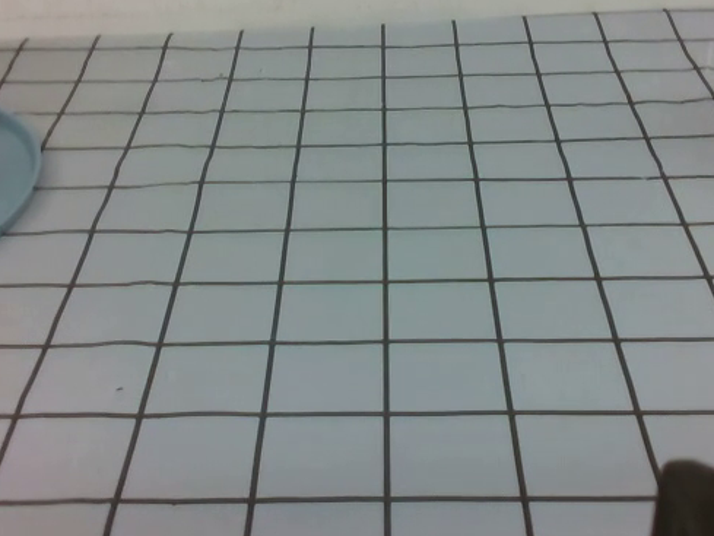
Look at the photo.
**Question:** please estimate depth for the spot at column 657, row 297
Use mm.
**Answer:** ~369mm

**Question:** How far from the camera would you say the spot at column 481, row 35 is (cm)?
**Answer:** ~54.6cm

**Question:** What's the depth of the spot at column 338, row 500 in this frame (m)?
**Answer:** ~0.296m

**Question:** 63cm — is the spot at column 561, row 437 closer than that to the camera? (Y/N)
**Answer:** Y

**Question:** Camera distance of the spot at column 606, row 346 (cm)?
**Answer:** ~34.9cm

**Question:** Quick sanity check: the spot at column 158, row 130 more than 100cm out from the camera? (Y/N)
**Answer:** N

